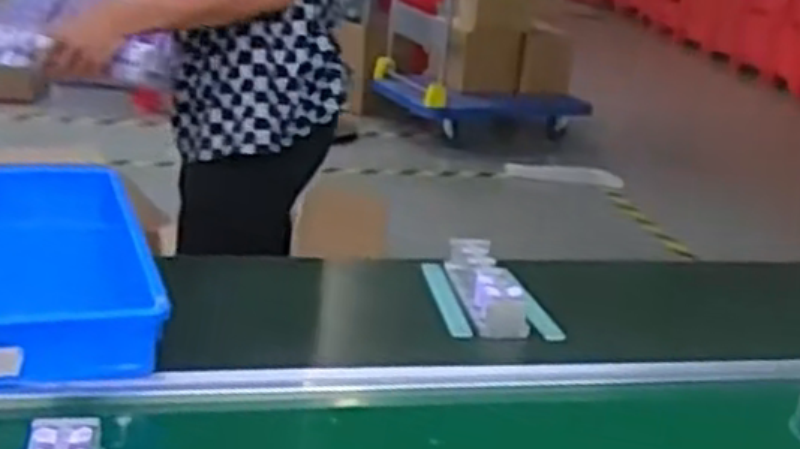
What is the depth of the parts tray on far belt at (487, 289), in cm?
125.7
